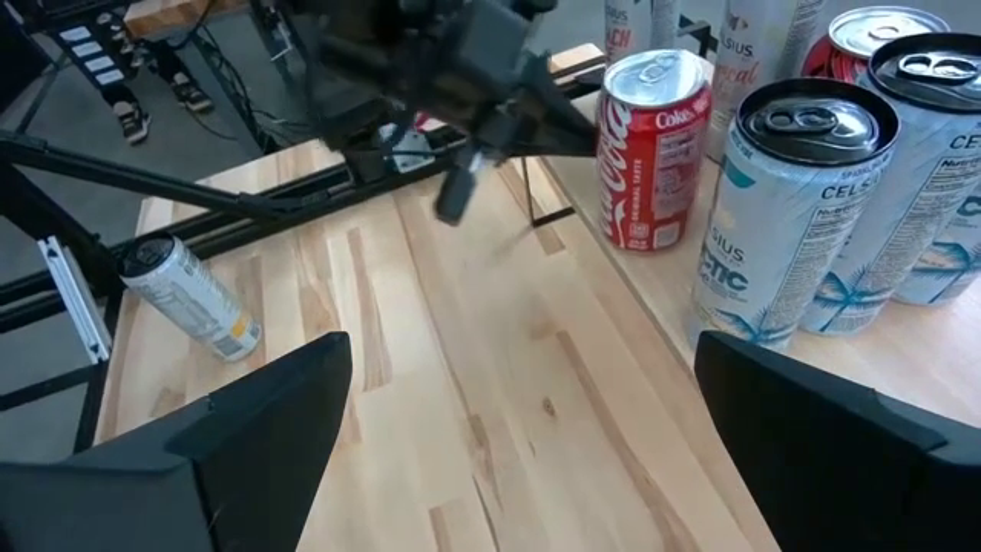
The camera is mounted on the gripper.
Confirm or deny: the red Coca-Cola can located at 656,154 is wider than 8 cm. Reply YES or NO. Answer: NO
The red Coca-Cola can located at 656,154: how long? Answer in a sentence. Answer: My estimate is 12.9 cm.
